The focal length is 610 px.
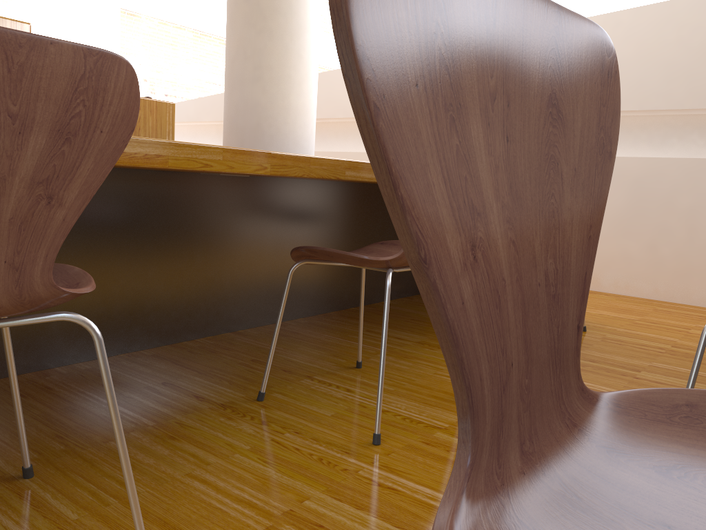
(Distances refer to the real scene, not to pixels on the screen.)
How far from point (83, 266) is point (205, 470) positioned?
0.84m

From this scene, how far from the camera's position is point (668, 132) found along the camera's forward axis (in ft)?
11.6

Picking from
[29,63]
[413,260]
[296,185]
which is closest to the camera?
[413,260]

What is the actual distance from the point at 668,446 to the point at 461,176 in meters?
0.28

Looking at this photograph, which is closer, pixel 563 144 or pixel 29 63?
pixel 563 144

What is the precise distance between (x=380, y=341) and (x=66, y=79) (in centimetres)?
161

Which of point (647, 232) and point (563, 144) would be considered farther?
point (647, 232)

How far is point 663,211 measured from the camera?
3.39 m

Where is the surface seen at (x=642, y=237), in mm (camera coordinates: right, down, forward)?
(1642, -159, 3472)

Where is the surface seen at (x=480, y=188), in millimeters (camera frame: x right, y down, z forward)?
(73, -44, 349)

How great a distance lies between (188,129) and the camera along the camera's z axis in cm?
624

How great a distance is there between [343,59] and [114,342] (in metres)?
1.76

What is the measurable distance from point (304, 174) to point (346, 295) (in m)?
1.41

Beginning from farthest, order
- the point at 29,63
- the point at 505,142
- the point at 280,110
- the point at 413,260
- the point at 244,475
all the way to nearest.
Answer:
the point at 280,110 > the point at 244,475 > the point at 29,63 > the point at 505,142 > the point at 413,260

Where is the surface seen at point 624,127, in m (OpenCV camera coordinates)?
(1.64, -0.83, 3.69)

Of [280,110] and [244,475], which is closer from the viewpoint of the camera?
[244,475]

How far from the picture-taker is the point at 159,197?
6.18 ft

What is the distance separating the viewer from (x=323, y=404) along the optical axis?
5.03 ft

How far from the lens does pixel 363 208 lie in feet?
8.90

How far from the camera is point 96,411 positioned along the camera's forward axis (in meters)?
1.40

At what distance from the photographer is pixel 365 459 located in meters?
1.24

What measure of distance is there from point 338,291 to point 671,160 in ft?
6.75

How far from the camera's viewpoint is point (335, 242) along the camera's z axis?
2587 mm
